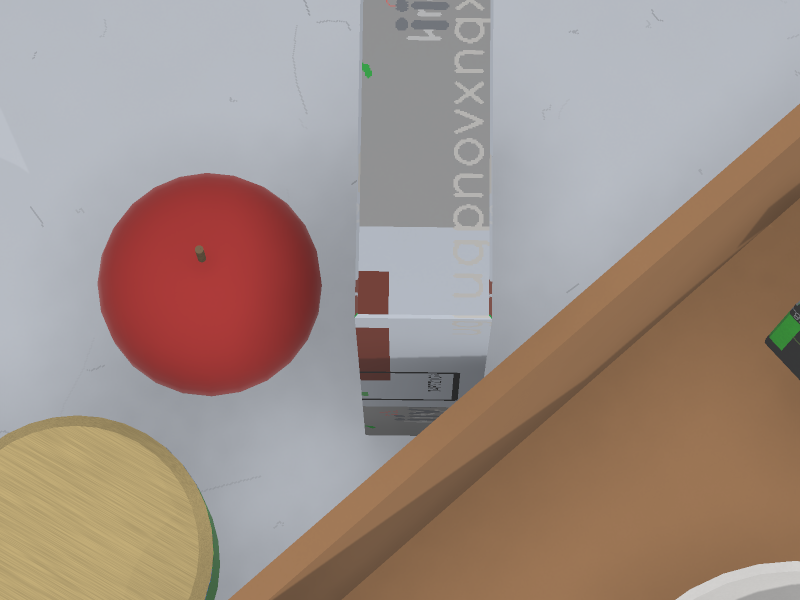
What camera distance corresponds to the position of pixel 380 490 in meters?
0.659

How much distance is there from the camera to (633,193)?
804mm

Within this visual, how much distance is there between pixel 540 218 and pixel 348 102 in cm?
7.4

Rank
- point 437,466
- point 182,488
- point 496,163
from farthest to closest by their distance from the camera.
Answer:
point 496,163, point 182,488, point 437,466

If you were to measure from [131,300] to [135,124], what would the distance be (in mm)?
92

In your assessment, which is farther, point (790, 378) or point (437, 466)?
point (790, 378)

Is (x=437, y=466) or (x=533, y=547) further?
(x=533, y=547)

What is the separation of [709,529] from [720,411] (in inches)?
1.50

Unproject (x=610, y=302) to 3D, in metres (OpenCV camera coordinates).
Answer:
(0.057, 0.001, 0.673)

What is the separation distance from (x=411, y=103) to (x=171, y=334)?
133 mm

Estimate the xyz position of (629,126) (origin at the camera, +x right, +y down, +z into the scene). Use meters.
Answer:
(0.075, -0.057, 0.809)

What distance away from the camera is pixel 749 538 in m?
0.774

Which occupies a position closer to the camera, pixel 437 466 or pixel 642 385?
pixel 437 466

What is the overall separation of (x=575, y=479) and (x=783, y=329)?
8.2cm

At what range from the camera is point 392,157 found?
638 millimetres

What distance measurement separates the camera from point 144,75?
0.814 metres

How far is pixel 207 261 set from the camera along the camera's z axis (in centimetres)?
73.3

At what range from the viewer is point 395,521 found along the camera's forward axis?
71.3cm

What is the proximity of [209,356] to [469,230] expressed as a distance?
0.438 feet

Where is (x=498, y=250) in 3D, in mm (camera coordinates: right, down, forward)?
(32, -16, 799)

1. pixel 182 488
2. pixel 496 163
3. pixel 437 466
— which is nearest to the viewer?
pixel 437 466

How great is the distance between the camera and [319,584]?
702mm

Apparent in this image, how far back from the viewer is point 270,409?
0.787 m
